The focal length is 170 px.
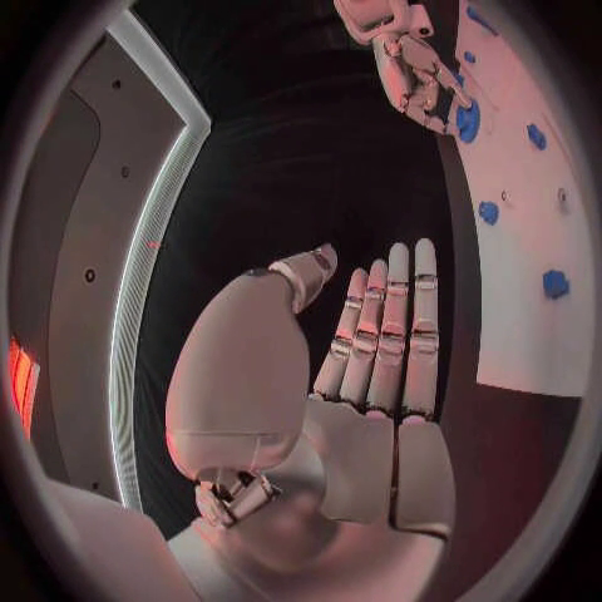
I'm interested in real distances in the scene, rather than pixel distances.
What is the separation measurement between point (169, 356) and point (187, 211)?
69.9cm

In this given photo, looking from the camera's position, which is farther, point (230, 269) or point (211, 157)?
point (211, 157)

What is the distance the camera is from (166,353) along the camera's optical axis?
0.661 meters

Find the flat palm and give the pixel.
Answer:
[370,376]

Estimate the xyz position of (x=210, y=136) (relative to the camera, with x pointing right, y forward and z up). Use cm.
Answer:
(-82.9, 112.2, 118.0)

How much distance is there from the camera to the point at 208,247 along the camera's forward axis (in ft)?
2.323

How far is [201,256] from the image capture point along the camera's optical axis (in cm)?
71.1

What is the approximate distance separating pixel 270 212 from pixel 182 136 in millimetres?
1192

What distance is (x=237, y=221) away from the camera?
689mm

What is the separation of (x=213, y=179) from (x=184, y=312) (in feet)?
2.187

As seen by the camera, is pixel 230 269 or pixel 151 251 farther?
pixel 151 251

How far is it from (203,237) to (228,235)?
176 millimetres

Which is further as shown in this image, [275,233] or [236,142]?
[236,142]

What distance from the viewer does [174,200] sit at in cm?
95.5

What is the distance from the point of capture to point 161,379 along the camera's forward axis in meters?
0.649

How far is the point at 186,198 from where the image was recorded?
0.919 metres

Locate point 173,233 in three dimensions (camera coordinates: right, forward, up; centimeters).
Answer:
(-80.3, 85.6, 33.3)

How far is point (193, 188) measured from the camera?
923 millimetres
